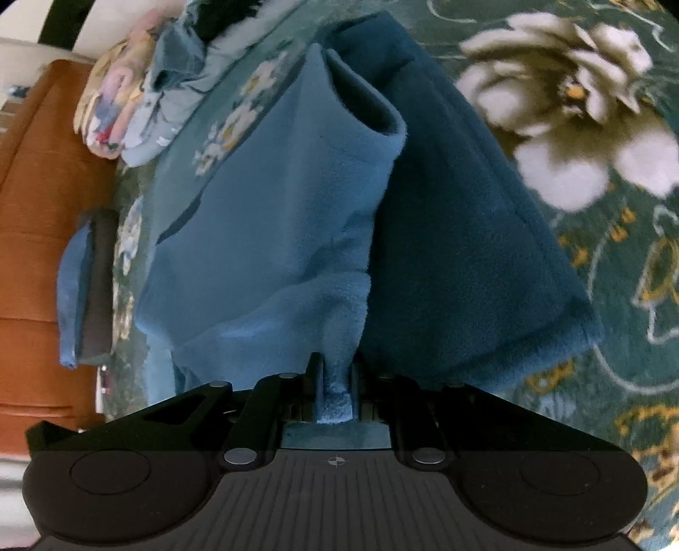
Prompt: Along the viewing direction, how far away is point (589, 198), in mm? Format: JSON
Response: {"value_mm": 116}

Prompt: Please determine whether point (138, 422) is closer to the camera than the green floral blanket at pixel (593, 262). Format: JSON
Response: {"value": true}

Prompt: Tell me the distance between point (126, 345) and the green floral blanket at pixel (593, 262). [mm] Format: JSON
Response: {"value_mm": 771}

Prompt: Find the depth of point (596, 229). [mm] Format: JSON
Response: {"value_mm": 114}

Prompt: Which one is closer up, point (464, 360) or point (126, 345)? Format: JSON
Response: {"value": "point (464, 360)"}

